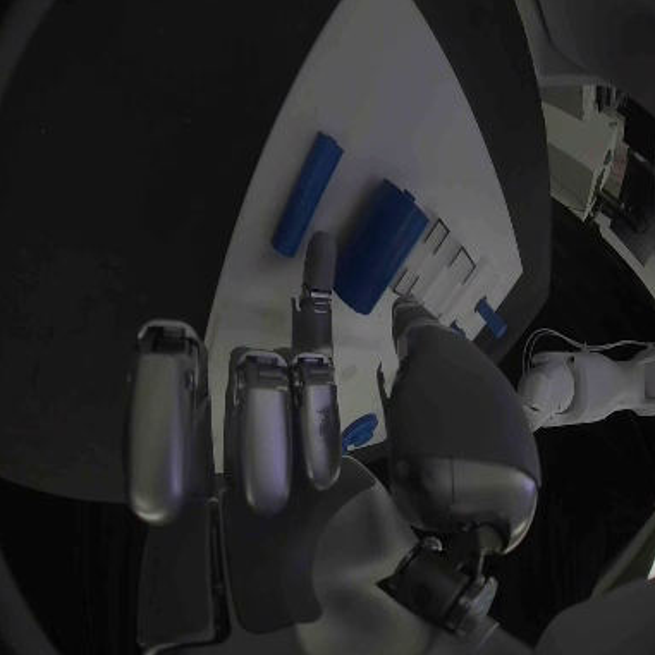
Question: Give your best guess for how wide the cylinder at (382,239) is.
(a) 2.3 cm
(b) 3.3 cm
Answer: (b)

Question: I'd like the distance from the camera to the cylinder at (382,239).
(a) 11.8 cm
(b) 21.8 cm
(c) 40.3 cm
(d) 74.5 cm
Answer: (a)

